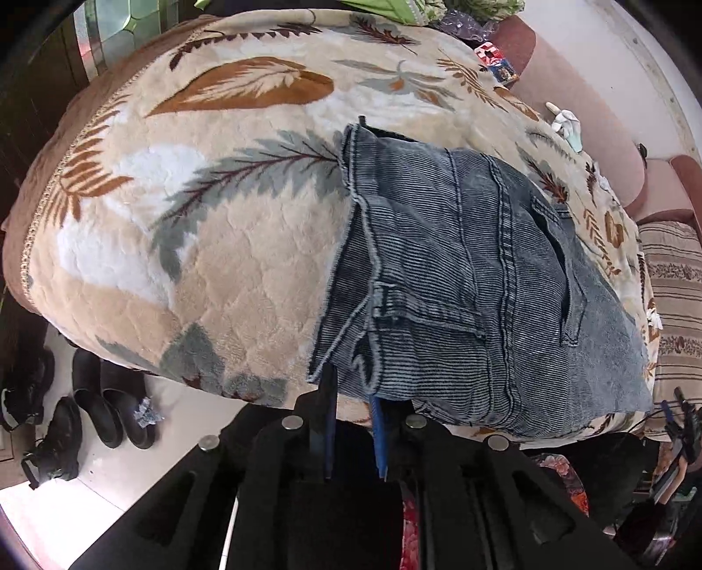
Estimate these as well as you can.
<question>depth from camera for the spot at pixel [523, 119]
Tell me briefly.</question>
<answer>Along the camera's viewing axis, the spot at pixel [523, 119] is 35.4 centimeters out.</answer>
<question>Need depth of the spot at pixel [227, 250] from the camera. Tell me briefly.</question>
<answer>The z-distance from the camera to the spot at pixel [227, 250] is 14.2 centimeters.</answer>
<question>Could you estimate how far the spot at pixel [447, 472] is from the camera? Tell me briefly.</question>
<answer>Seen from the camera, the spot at pixel [447, 472] lies at a depth of 5.6 centimeters.</answer>
